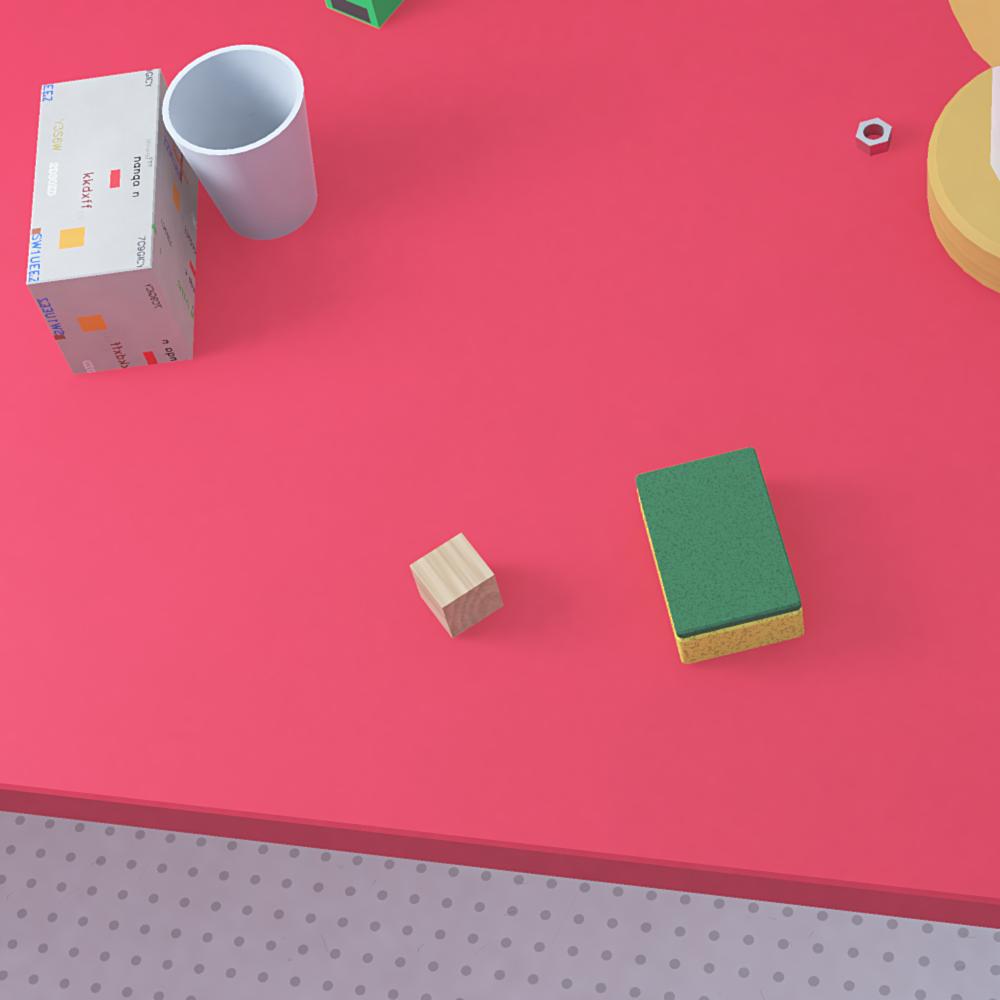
Width-wise, the cup near (242, 115) comes in at 0.06 metres.
The true length of the cup near (242, 115), not its pixel size, is 0.10 metres.
Judging from the image, the box near (113, 225) is about 0.15 metres long.
